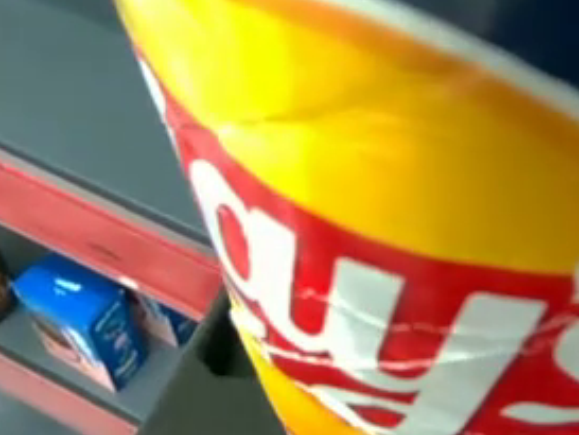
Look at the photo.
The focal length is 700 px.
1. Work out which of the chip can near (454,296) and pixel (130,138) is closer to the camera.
the chip can near (454,296)
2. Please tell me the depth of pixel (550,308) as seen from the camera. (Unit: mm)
50 mm
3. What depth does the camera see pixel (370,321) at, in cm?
5.5 cm
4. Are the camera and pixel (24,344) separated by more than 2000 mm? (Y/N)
N
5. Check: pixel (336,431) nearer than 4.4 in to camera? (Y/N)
Y
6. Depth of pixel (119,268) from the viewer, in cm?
42.4 cm
